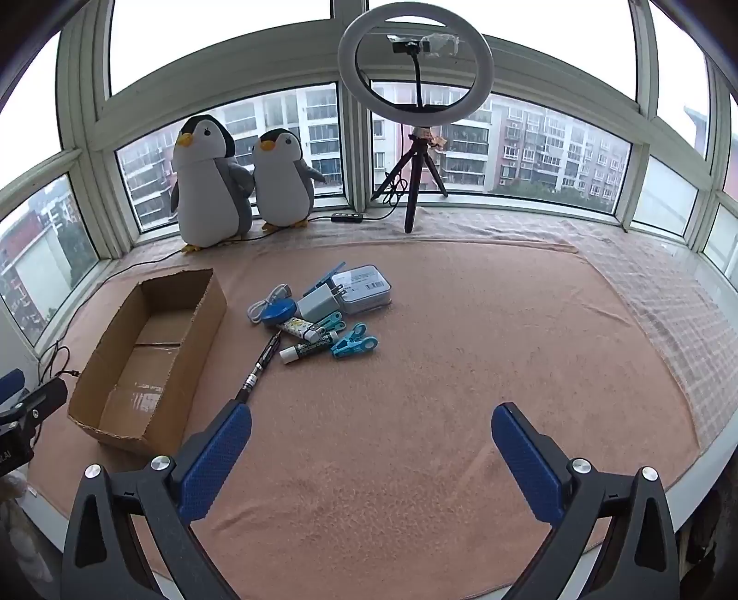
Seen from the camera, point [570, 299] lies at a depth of 39.0 centimetres.
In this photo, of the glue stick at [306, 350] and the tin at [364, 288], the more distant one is the tin.
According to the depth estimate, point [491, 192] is 67.9 centimetres from the camera.
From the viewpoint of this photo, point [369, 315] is 37.5 centimetres away.
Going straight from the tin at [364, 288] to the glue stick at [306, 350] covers 11.7 centimetres.
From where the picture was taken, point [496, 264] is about 46.3 centimetres away.
